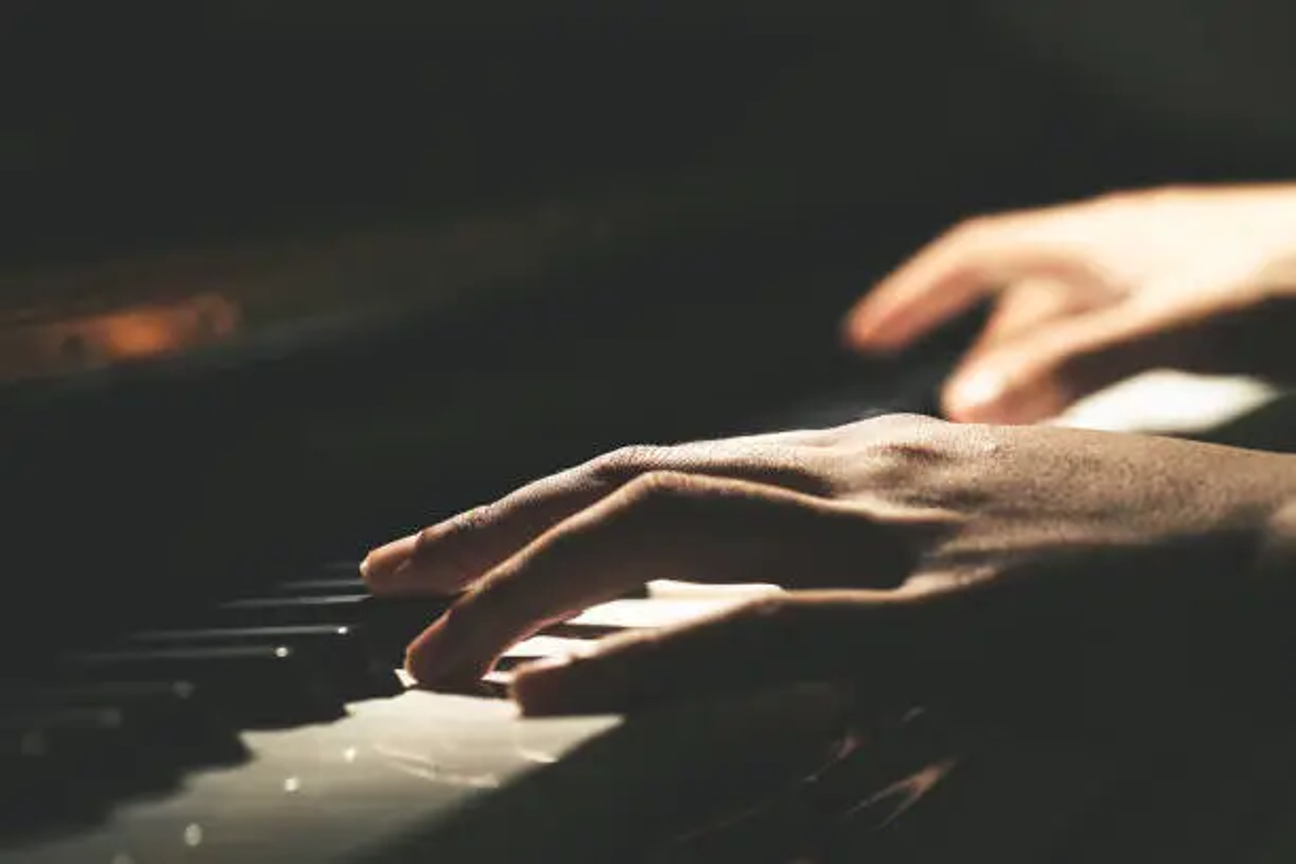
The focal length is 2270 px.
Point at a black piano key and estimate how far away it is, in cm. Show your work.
Location: (223, 678)
Opposite edges: (66, 657), (339, 697)
Apparent size = sqrt((339 - 66)**2 + (697 - 657)**2) = 276 px
Physical size ~ 4.9 cm
Distance = focal length * physical size / apparent size = 2270 * 4.9 / 276 = 40.3 cm
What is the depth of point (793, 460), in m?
0.44
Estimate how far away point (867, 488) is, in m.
0.43
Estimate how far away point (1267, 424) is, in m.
0.56
